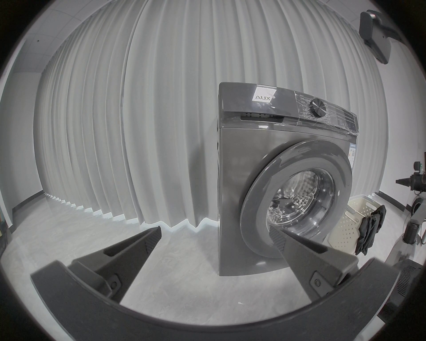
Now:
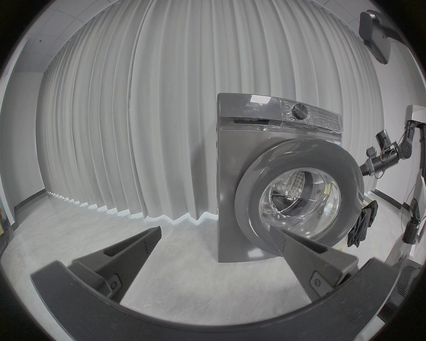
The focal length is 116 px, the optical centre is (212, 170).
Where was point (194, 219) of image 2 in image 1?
[192, 226]
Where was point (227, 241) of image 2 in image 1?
[230, 256]
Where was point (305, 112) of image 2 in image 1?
[324, 109]
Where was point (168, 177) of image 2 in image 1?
[164, 181]
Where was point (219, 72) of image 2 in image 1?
[220, 66]
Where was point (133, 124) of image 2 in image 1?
[126, 123]
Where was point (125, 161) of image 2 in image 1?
[119, 163]
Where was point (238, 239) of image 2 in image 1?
[242, 254]
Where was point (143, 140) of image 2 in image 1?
[137, 140]
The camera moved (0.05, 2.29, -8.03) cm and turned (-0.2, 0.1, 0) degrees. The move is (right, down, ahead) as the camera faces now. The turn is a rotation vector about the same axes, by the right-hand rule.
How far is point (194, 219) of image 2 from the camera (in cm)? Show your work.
In image 1: (192, 226)
Lens distortion: too large to triangulate
Depth by eye ≈ 97.4 cm
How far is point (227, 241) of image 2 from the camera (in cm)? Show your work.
In image 1: (230, 256)
Lens distortion: too large to triangulate
Depth by eye ≈ 50.8 cm
